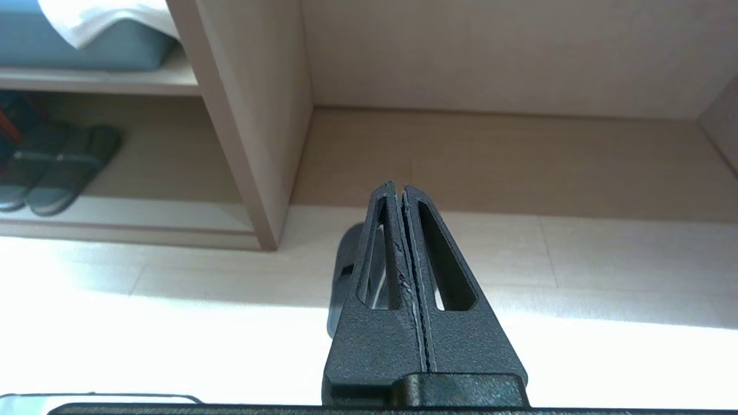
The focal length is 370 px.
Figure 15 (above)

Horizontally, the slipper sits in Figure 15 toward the left.
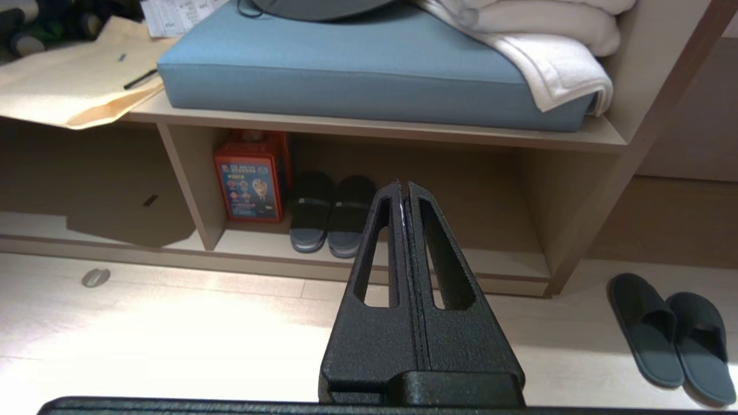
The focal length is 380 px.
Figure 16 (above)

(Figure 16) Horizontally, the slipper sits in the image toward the right.
